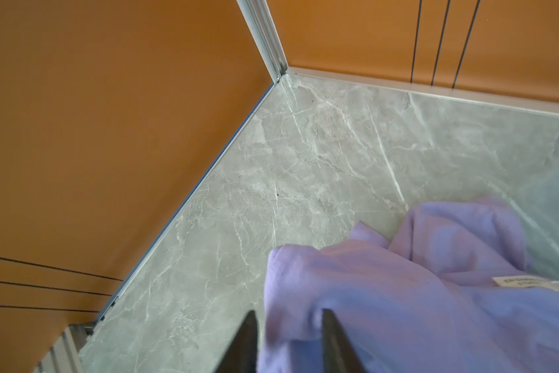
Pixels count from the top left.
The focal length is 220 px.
1. Sideways move to line up with the small white label seen at [530, 283], please.
8.1 inches to the right to line up with the small white label seen at [530, 283].
2. Robot, how far forward along the gripper's axis is the small white label seen at [530, 283] from your fingertips?
Roughly 2.9 inches.
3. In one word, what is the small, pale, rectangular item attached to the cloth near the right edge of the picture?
Label
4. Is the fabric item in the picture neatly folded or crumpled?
The fabric item is crumpled.
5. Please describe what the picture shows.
A piece of purple fabric lies on a grey, marble-patterned surface bordered by orange panels, with the dark tips of a gripper visible at the bottom edge.
